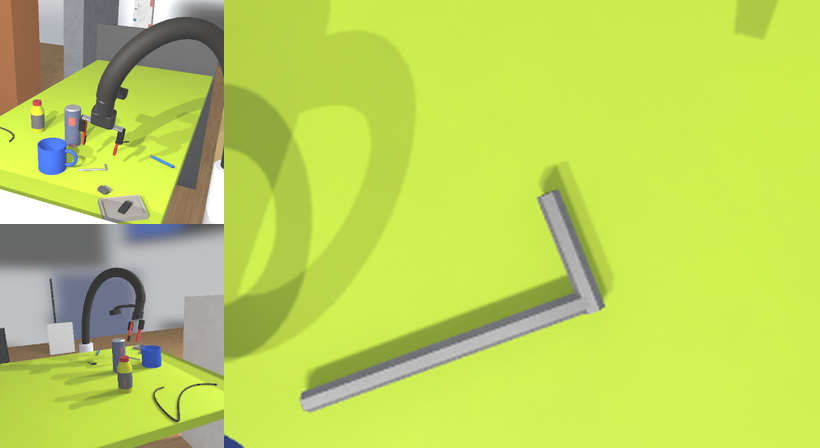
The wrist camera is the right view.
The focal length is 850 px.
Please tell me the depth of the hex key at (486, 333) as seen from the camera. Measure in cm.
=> About 21.8 centimeters
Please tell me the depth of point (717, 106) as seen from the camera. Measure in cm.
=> About 20.9 centimeters
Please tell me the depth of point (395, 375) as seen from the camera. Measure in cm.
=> About 22.3 centimeters
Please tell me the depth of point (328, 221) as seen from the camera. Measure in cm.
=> About 22.4 centimeters
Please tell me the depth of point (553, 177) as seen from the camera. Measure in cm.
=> About 21.6 centimeters
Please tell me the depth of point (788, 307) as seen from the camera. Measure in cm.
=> About 21.4 centimeters
